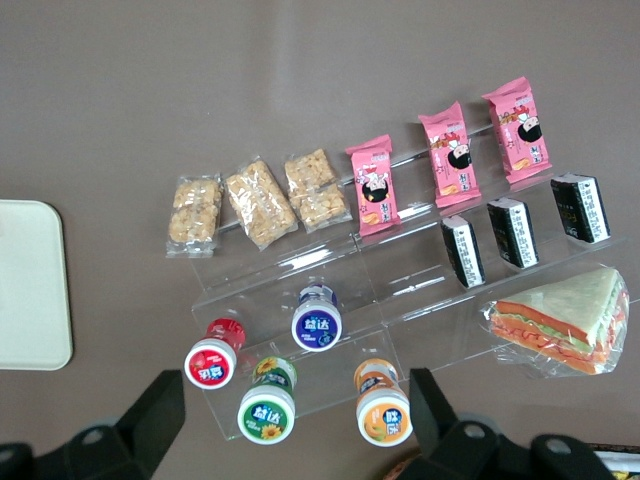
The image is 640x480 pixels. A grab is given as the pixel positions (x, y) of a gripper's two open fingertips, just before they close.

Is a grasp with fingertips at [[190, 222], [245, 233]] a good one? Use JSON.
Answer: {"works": false, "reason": "finger_hits_object"}

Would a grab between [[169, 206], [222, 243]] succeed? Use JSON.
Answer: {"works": true}

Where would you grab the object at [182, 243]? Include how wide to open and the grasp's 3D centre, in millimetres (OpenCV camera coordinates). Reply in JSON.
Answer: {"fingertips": [[167, 214], [227, 218]], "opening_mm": 84, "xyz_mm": [-178, -34, 541]}

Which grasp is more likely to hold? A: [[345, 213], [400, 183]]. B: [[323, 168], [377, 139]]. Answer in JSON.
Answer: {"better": "A", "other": "finger_hits_object"}

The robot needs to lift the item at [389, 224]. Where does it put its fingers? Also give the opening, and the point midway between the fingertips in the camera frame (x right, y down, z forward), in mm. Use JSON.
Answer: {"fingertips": [[347, 205], [397, 175]], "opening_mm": 77, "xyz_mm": [65, -67, 521]}

